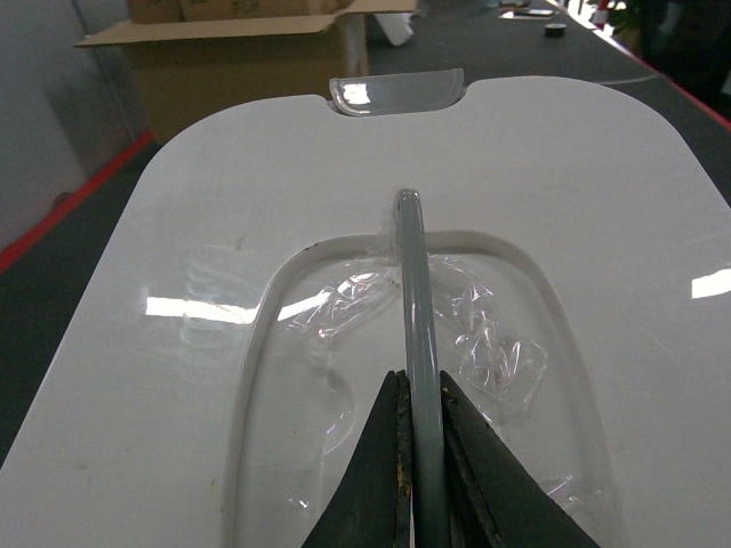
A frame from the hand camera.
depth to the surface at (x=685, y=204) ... 166 millimetres.
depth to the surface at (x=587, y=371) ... 128 millimetres.
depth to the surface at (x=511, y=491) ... 66 millimetres.
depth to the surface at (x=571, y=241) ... 156 millimetres.
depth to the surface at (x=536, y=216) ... 164 millimetres.
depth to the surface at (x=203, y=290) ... 155 millimetres.
